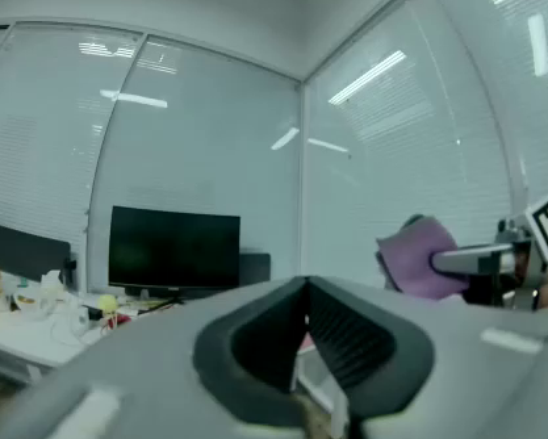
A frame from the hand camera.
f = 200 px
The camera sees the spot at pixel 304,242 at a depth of 1.4 m.
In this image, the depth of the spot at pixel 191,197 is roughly 1.2 m.
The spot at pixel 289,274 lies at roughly 1.4 m from the camera.
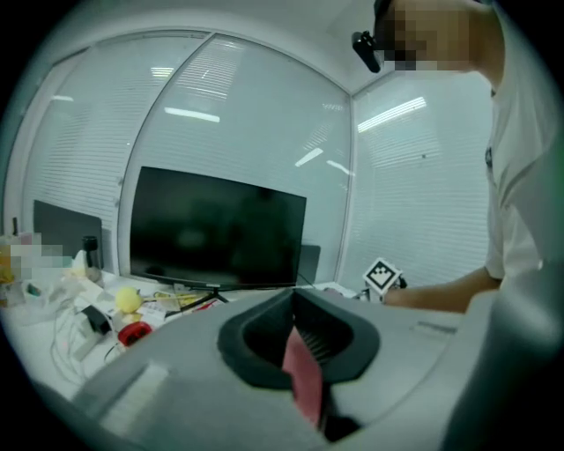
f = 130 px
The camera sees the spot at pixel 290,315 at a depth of 0.1 m.
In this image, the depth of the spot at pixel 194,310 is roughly 0.4 m.
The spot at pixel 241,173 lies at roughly 0.6 m from the camera.
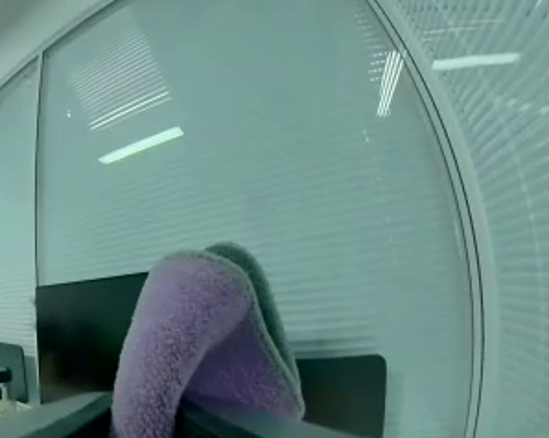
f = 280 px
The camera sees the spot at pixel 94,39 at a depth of 1.0 m.
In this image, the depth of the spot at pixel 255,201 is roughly 0.7 m.
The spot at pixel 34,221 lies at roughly 0.8 m from the camera.
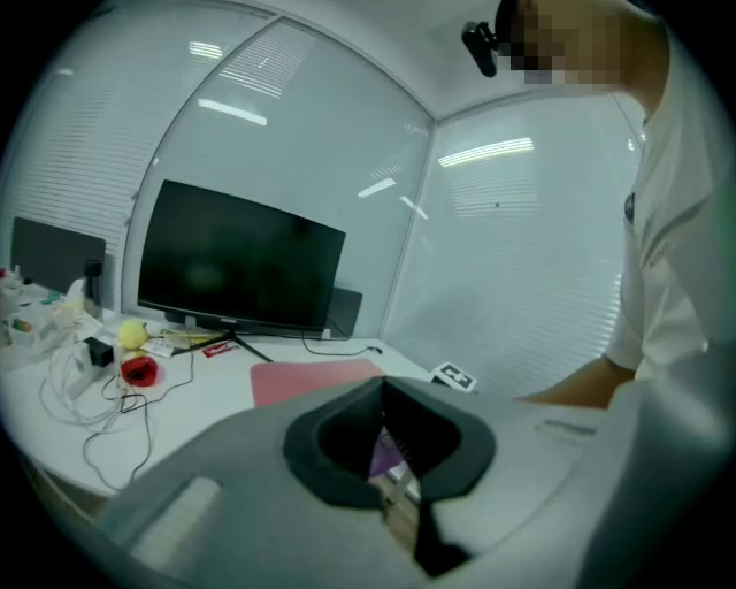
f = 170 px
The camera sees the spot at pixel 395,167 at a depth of 0.9 m.
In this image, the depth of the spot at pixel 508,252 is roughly 0.6 m.
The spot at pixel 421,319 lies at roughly 0.9 m from the camera.
